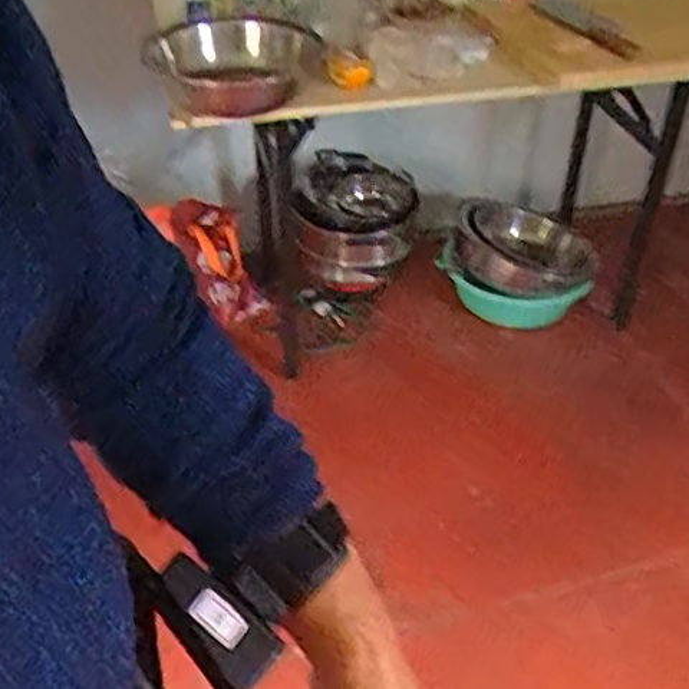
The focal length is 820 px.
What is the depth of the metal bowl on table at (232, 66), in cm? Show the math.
Endpoints: (141, 59), (323, 45)
True size ≈ 30.1 cm
Apparent size = sqrt((323 - 141)^2 + (59 - 45)^2) = 183 px
Distance = focal length * true size / apparent size = 820 * 30.1 / 183 = 134.9 cm
